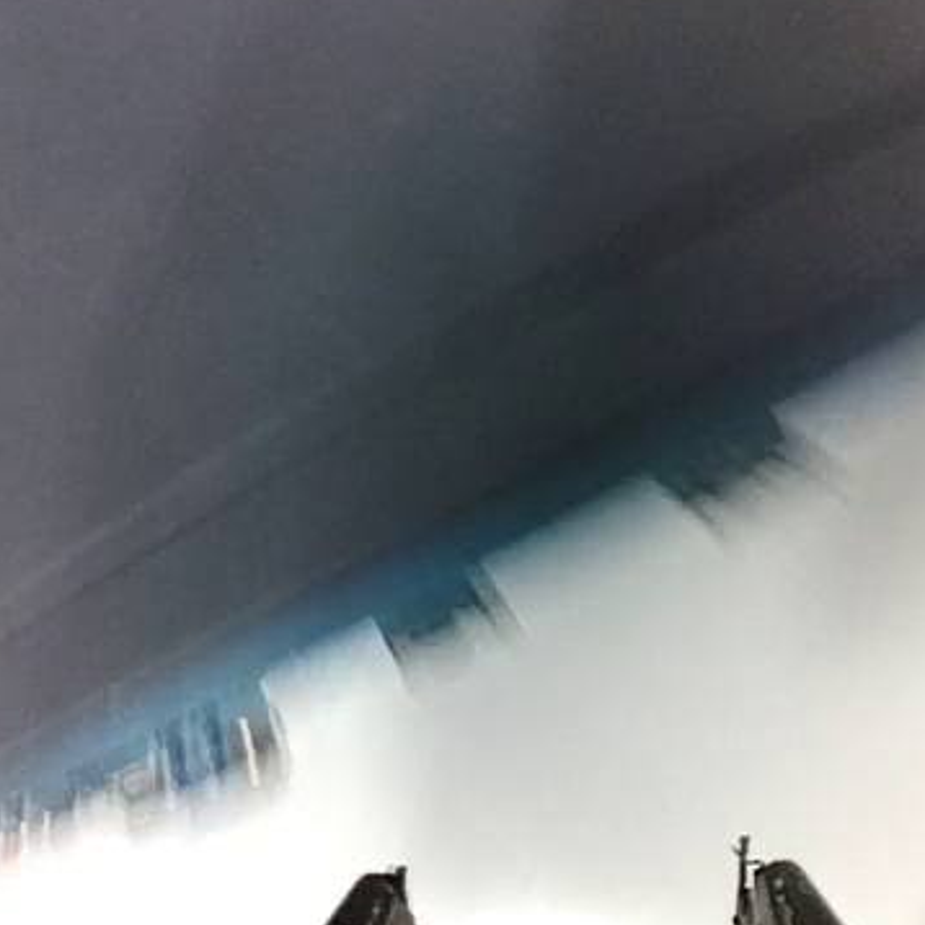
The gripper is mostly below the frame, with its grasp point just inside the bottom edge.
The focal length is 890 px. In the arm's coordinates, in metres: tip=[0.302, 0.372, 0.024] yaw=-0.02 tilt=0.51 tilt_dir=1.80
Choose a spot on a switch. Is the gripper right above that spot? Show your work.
Switch: at (422, 179)
Spot straight below the gripper: (600, 834)
Error right in the image ≈ -0.010 m
Error up in the image ≈ 0.078 m
Image right, in the arm's axes = (cos(yaw), sin(yaw)) = (cos(-0.02), sin(-0.02)) = (1.000, -0.020)
Image up, in the arm's axes = (-sin(yaw), cos(yaw)) = (0.020, 1.000)
Move = error right × image right + error up × image up = -0.010 × (1.000, -0.020) + 0.078 × (0.020, 1.000) = (-0.008, 0.078) m
New position = tip + move = (0.302, 0.372) + (-0.008, 0.078) = (0.294, 0.450) m
Distance to move = √((-0.008)² + 0.078²) = 0.078 m
Lined up (within 0.02 m)? 0.078 ≥ 0.02, so no
